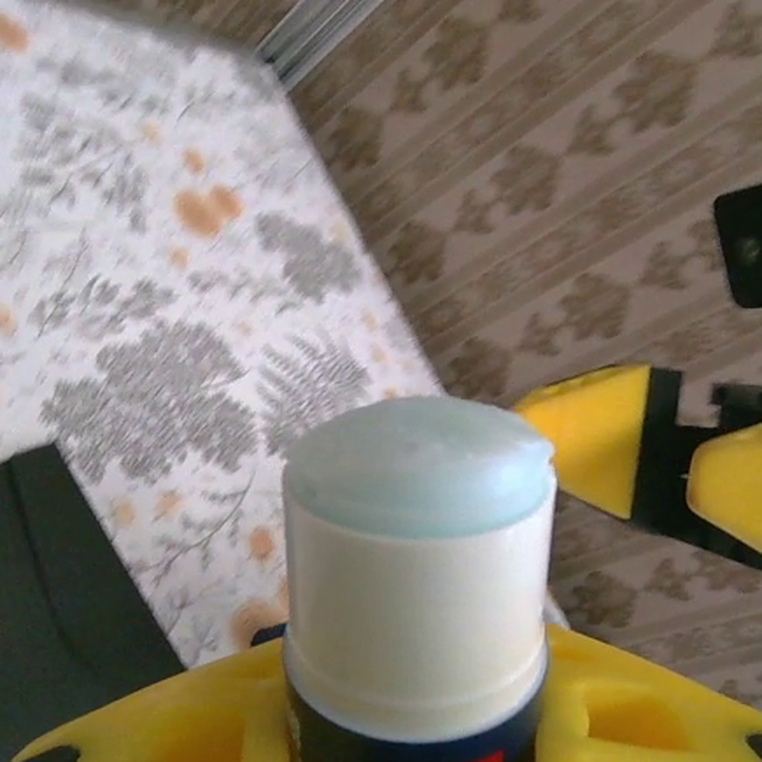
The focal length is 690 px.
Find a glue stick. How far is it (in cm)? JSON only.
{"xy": [419, 500], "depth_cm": 4.9}
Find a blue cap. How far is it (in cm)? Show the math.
Pixel: (428, 466)
Edge pixels: (286, 468), (550, 468)
Size in pixels = 550 − 286 = 264 px
Real size ≈ 2.1 cm
Depth = focal length × real size / size in pixels = 690 × 2.1 / 264 = 5.5 cm
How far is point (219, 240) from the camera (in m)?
0.517
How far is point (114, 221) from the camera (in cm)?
44.1
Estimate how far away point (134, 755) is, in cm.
6.4
